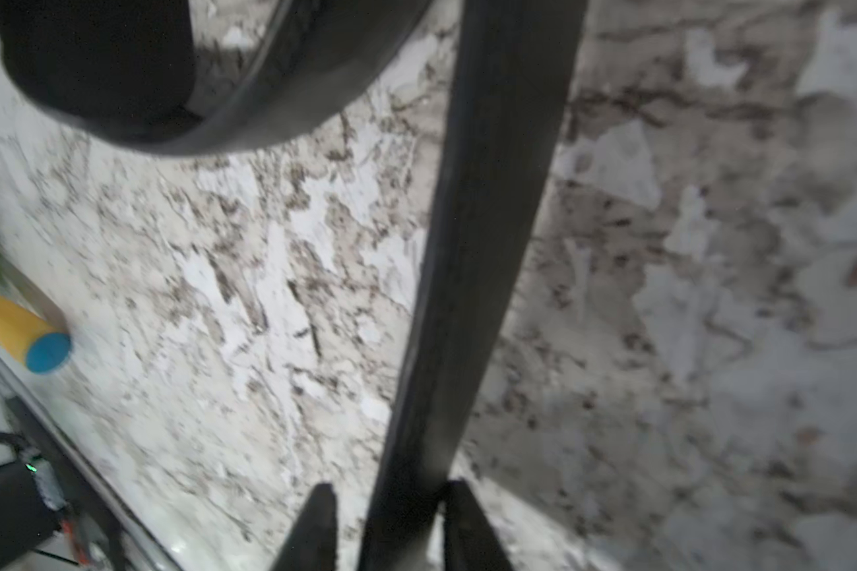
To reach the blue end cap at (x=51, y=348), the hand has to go left.
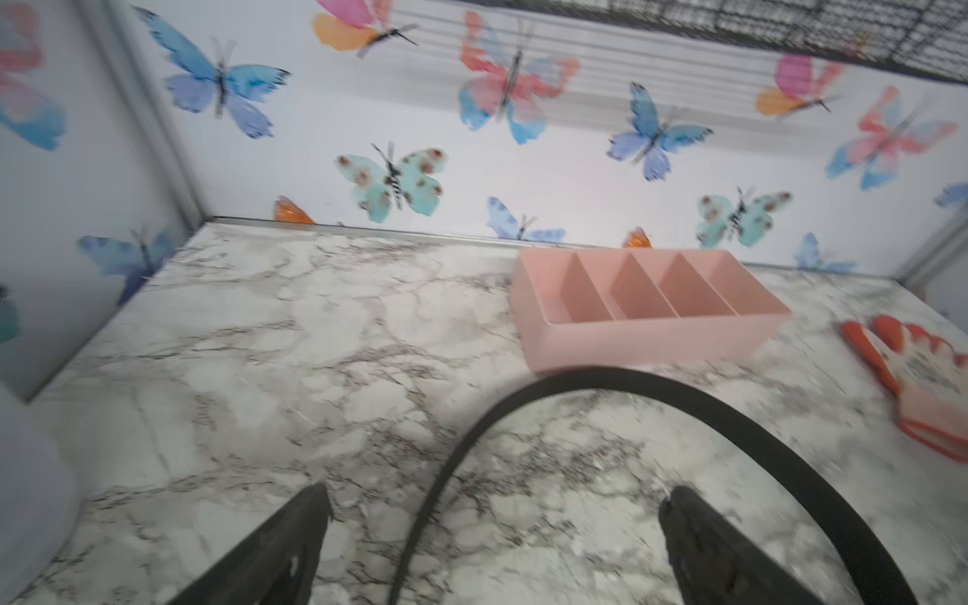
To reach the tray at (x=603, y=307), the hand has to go right.
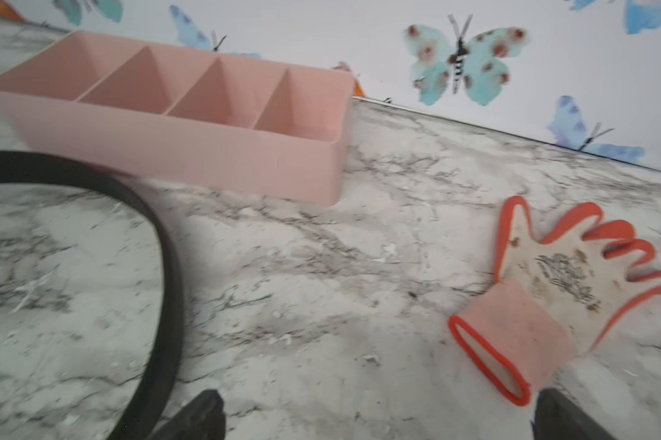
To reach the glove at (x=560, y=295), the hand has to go right.
